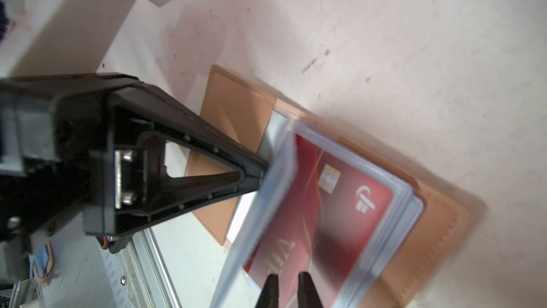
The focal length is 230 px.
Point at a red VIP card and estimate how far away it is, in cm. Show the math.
Pixel: (325, 222)
Edge pixels: (273, 218), (354, 264)
Apparent span = √((354 − 273)² + (264 − 218)²) = 93 px
True span ≈ 4.9 cm
Distance from the camera = focal length × true span ÷ apparent span = 230 × 4.9 ÷ 93 = 12.1 cm
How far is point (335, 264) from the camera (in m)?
0.11
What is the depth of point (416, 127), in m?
0.09
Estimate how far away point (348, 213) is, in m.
0.11
